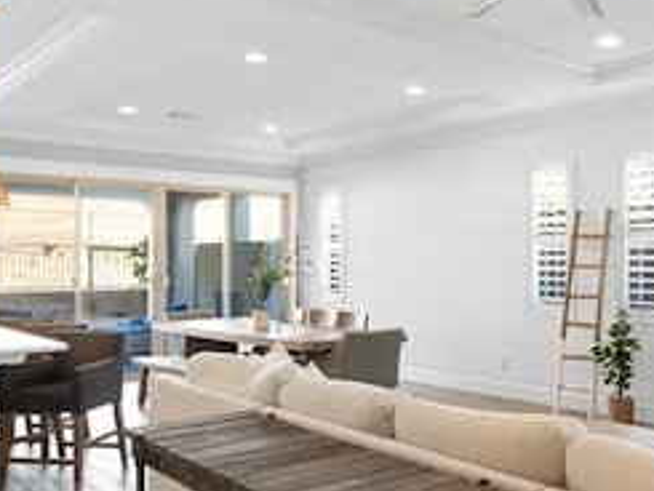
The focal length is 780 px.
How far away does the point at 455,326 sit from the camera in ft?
27.1

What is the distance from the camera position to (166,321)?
9.88 m

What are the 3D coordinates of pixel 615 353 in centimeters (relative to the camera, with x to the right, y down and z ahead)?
(241, 91, 613)

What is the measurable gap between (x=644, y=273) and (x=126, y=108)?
5137 mm

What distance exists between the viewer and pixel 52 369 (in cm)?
546

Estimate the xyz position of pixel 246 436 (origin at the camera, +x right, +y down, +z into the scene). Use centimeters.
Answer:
(-26, 68, 284)

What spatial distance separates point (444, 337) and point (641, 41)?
4.17 metres

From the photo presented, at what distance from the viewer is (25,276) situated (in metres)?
9.24

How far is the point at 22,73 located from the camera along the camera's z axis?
6.79 m

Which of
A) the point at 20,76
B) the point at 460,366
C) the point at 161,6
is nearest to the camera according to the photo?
the point at 161,6

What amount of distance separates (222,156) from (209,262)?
140 centimetres

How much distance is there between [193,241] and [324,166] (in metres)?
1.90

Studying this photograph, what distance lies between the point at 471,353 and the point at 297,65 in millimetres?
3580

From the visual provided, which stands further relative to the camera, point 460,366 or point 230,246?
point 230,246

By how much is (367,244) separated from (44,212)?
11.6 feet

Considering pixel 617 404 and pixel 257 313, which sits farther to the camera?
pixel 257 313

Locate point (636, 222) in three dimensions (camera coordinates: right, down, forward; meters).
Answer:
(2.68, -0.20, 6.35)

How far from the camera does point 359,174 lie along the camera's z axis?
975 cm

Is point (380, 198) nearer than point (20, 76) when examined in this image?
No

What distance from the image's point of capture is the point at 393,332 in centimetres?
619

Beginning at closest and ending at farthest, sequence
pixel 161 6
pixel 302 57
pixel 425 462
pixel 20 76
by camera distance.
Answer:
pixel 425 462 → pixel 161 6 → pixel 302 57 → pixel 20 76

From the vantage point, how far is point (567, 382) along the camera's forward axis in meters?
6.95

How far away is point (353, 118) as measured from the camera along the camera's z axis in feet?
27.6
